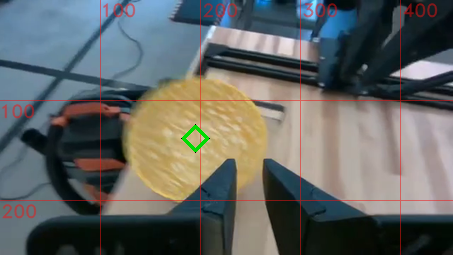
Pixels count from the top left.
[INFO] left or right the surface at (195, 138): Left.
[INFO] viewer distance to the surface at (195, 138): 21.4 centimeters.
